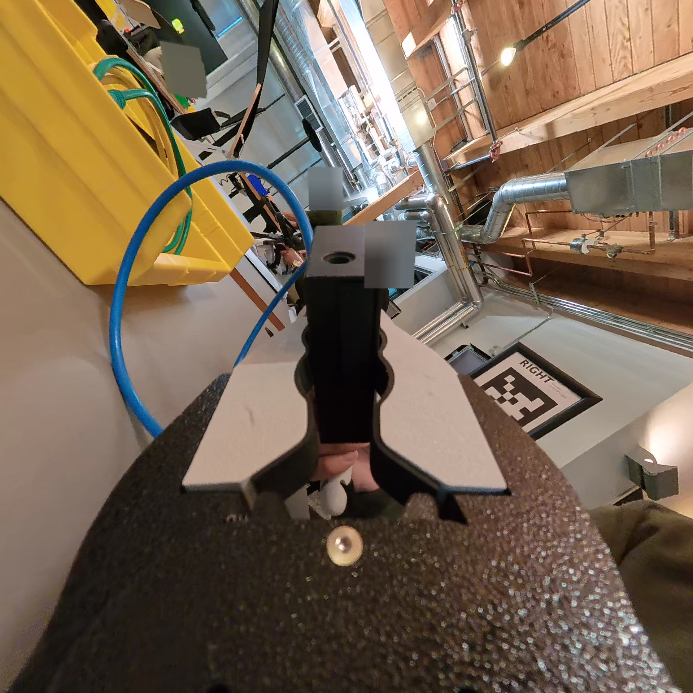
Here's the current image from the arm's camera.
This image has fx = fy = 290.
- pixel (677, 645) observed depth (cm): 21.6
- pixel (32, 160) z distance from camera (cm): 18.8
- pixel (467, 218) vs pixel (689, 212) farther: pixel (467, 218)
- pixel (227, 399) distance to camera (cm): 8.3
- farther from lens, pixel (154, 0) or pixel (278, 483): pixel (154, 0)
- Distance (pixel (677, 645), pixel (278, 483)) (cm): 35.6
